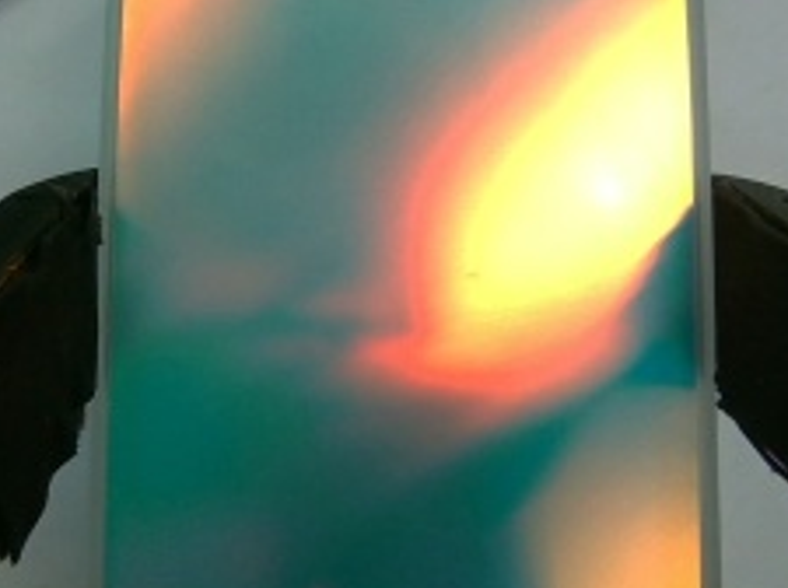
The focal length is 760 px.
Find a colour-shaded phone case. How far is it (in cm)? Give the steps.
Location: (408, 421)
Endpoints: (113, 192), (698, 192)
Size in pixels = 698 - 113 = 585 px
Physical size: about 6.4 cm
Distance = focal length * physical size / size in pixels = 760 * 6.4 / 585 = 8.3 cm
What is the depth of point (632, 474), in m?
0.08
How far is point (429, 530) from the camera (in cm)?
8.1
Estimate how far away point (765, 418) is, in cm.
8.1
